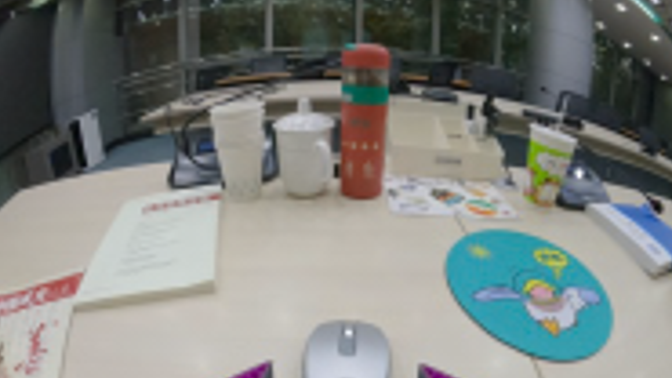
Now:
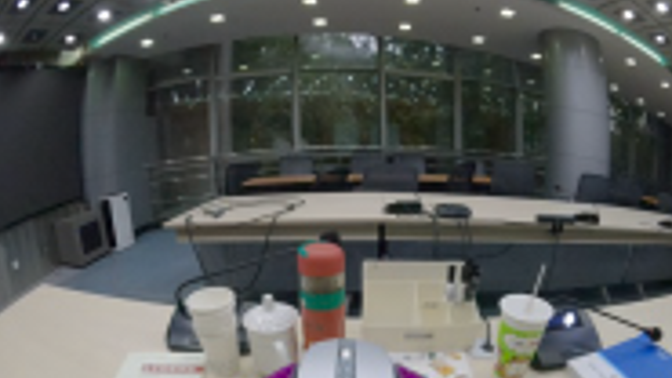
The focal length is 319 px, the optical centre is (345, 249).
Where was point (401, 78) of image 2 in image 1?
out of view
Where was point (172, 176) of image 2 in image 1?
[139, 89]
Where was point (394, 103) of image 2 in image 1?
[367, 12]
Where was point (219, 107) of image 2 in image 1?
[189, 17]
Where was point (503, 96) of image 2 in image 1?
[482, 13]
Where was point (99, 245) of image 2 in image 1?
[70, 167]
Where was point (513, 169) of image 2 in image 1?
[492, 78]
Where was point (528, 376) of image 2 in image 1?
[555, 209]
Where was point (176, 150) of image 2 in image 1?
[144, 63]
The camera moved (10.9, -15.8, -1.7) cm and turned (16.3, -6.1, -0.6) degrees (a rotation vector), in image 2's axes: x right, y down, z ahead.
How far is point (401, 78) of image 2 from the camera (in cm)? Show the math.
In image 1: out of view, so can't triangulate
Depth by eye ≈ 455.2 cm
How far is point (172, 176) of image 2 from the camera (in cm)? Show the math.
In image 1: (139, 89)
Lens distortion: too large to triangulate
Depth by eye ≈ 474.0 cm
